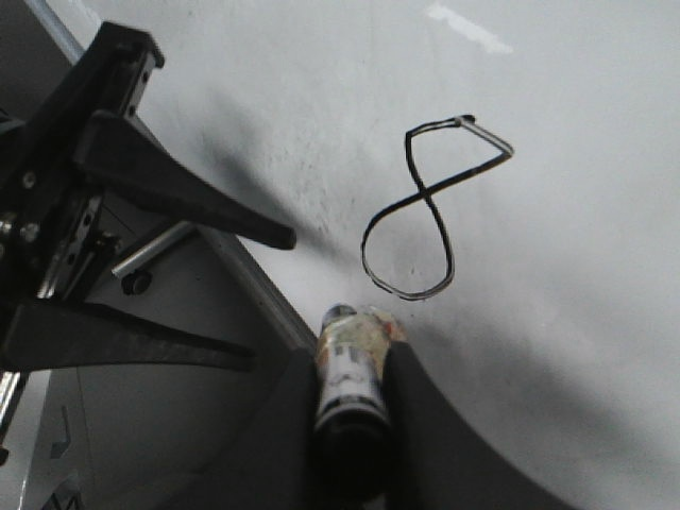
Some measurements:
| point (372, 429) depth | 8.2 centimetres |
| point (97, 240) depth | 22.2 centimetres |
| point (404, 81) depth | 21.3 centimetres |
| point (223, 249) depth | 32.1 centimetres |
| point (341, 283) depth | 25.7 centimetres |
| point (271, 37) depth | 26.5 centimetres |
